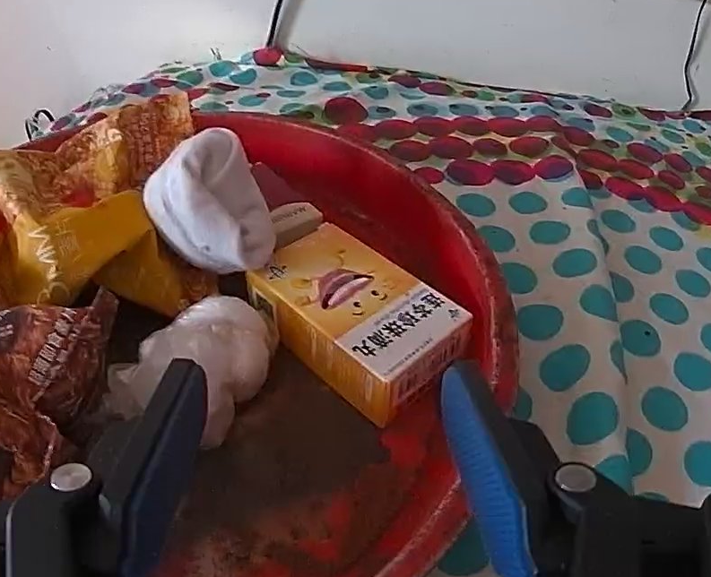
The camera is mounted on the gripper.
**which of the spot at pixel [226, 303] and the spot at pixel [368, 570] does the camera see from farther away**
spot at pixel [226, 303]

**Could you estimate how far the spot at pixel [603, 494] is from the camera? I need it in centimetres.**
7.6

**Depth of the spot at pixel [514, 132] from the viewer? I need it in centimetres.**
39.8

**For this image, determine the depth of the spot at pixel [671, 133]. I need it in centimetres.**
41.6

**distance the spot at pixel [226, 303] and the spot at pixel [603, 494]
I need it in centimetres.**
16.2

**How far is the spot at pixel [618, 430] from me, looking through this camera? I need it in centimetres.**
19.3

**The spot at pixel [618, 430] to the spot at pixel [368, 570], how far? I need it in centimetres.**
10.6

